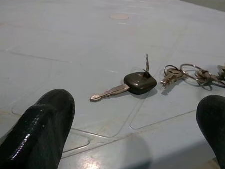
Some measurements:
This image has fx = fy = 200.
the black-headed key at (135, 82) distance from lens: 23 centimetres
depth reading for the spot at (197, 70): 27 centimetres
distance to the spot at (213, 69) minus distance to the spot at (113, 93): 5 centimetres
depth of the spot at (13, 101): 20 centimetres
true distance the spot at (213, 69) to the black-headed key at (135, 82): 12 centimetres
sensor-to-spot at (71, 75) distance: 25 centimetres
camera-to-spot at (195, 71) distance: 26 centimetres
